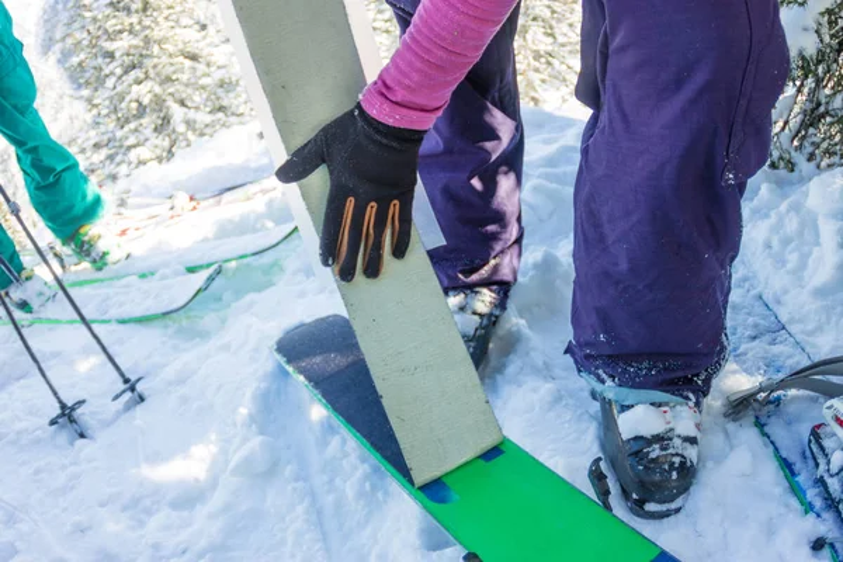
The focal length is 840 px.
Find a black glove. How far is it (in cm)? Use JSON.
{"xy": [361, 188], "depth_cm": 101.5}
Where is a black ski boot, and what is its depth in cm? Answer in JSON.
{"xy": [652, 453], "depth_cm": 106.6}
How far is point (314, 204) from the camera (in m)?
1.063
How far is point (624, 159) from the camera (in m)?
1.017
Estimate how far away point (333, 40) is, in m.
1.063
